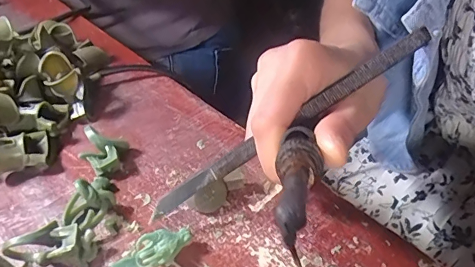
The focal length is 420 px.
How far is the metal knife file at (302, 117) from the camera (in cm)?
21.3
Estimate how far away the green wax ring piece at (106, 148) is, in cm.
25.4
